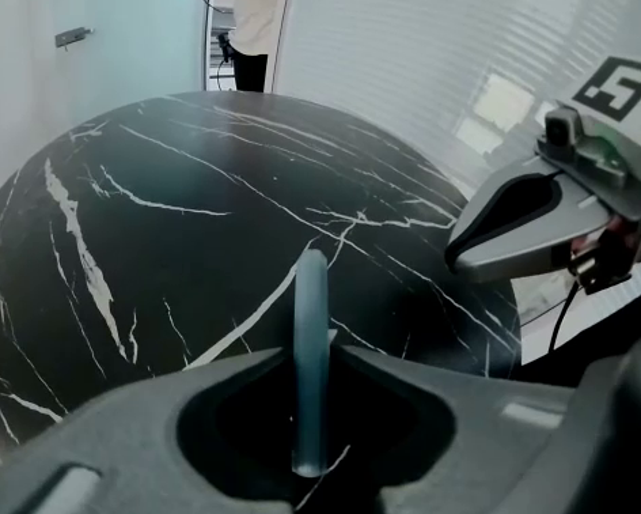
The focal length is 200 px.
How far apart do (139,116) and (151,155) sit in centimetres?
22.5

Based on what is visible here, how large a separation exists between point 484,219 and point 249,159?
0.26 m

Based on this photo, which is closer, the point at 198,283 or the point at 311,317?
the point at 311,317

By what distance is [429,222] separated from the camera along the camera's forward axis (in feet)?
0.84

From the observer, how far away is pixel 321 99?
22.07 inches

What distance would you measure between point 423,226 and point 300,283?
0.21 meters

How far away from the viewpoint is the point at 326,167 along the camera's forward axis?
0.28 meters

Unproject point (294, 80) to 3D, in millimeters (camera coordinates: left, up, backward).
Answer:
(88, 624, -585)

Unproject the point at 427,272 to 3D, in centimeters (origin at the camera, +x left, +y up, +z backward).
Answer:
(-10.7, -1.6, -19.3)

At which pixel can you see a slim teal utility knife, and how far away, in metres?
(308, 314), 0.094 metres

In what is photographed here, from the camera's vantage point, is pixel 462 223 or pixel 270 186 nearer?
pixel 462 223

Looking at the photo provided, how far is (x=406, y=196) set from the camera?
284 mm

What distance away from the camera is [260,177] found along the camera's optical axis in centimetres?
22.2

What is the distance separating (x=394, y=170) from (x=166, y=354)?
38.9 cm

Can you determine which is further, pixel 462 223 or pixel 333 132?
pixel 333 132

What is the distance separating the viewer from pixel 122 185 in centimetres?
16.1

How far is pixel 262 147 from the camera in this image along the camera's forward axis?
0.895ft

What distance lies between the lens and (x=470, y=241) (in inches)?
4.78

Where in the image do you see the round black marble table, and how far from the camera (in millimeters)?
(151, 245), 134 millimeters
